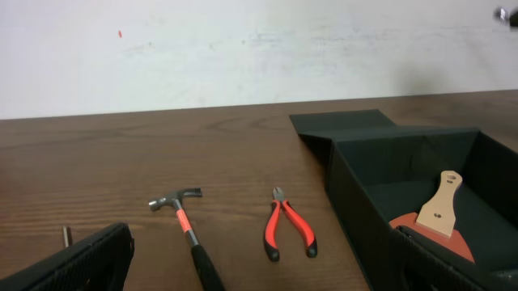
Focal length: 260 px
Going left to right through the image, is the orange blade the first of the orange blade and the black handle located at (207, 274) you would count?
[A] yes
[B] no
[B]
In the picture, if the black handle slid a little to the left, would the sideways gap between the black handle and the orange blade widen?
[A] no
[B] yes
[B]
